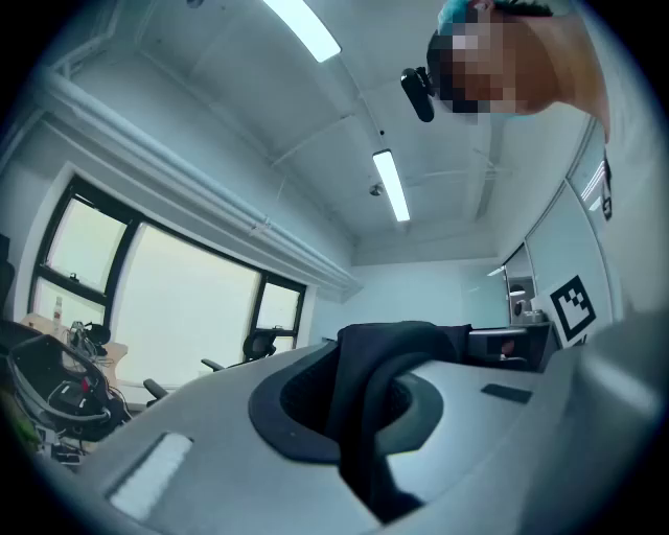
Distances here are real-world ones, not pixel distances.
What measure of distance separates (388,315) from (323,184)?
2.622 meters

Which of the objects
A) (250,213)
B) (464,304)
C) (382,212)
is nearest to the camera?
(250,213)

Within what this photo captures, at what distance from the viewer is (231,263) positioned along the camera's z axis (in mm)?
1835

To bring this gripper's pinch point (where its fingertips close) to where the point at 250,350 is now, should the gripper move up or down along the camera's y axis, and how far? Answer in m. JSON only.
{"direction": "down", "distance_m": 0.369}

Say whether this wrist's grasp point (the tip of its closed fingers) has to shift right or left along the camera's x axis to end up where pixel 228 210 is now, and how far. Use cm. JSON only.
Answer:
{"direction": "left", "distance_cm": 98.7}

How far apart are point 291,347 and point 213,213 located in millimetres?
2344

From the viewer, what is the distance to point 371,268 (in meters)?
3.414

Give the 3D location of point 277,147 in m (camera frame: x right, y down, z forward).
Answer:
(-0.811, -1.624, 1.791)

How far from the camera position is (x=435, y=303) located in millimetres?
2489

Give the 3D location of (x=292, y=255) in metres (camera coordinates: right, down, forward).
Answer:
(-0.598, -0.144, 2.068)

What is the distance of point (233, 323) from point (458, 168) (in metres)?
3.809

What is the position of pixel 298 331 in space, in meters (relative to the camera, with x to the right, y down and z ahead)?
(-0.670, 1.150, 2.603)

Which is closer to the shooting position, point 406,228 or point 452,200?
point 452,200

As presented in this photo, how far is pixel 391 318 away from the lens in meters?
2.783

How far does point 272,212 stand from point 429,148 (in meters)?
2.235

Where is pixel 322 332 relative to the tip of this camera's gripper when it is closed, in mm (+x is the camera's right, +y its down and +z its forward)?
(-276, 1201, 2715)

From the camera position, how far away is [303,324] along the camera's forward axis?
8.538ft

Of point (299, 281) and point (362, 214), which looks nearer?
point (299, 281)

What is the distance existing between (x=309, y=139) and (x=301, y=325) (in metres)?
2.754

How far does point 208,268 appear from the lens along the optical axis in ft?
5.168

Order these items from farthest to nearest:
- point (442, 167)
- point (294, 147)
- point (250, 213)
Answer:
point (442, 167) > point (294, 147) > point (250, 213)

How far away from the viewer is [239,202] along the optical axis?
113.3 centimetres

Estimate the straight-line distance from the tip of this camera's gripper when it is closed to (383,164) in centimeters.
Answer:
180.3

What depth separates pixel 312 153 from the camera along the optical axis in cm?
192.4

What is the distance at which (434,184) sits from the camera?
2.170 m

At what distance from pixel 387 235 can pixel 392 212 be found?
796 mm

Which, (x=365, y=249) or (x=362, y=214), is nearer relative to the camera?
(x=362, y=214)
